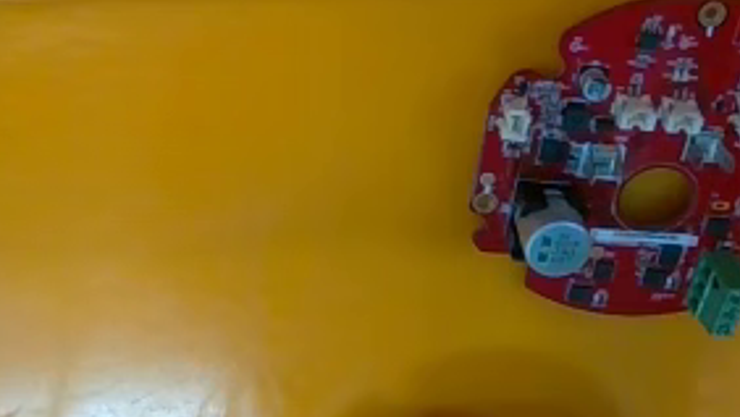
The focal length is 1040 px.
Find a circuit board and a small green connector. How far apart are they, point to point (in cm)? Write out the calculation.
Circuit board: pixel (720, 100), depth ~ 24.0 cm
Small green connector: pixel (720, 287), depth ~ 25.5 cm
Gap in the image plane ~ 4.7 cm
Depth gap = 25.5 - 24.0 = 1.5 cm
Distance = sqrt(gap in the image plane**2 + depth gap**2) = sqrt(4.7**2 + 1.5**2) = 4.9 cm
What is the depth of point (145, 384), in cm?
27.6
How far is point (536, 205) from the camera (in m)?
0.25
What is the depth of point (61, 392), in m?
0.28
